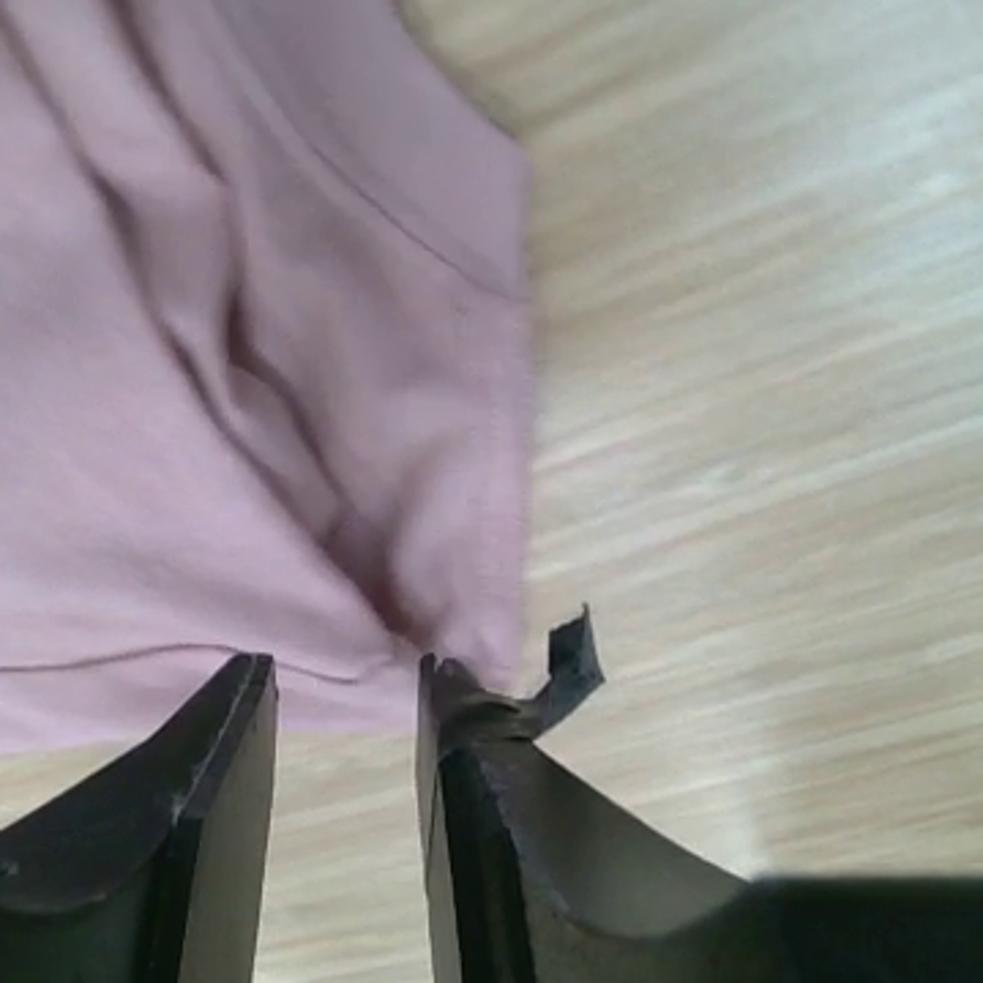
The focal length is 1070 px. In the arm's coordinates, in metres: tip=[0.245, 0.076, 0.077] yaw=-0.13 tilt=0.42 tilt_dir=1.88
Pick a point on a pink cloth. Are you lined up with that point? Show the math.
Pink cloth: at (9, 312)
Spot straight below the gripper: (413, 483)
Error right in the picture: about -0.079 m
Error up in the picture: about 0.029 m
Picture right, in the arm's axes = (cos(yaw), sin(yaw)) = (cos(-0.13), sin(-0.13)) = (0.992, -0.130)
Picture up, in the arm's axes = (-sin(yaw), cos(yaw)) = (0.130, 0.992)
Move = error right * picture right + error up * picture up = -0.079 * (0.992, -0.130) + 0.029 * (0.130, 0.992) = (-0.075, 0.039) m
Goal = tip + move = (0.245, 0.076) + (-0.075, 0.039) = (0.170, 0.115) m
Distance to move = sqrt((-0.075)^2 + 0.039^2) = 0.085 m
Lined up (within 0.02 m)? 0.085 >= 0.02, so no
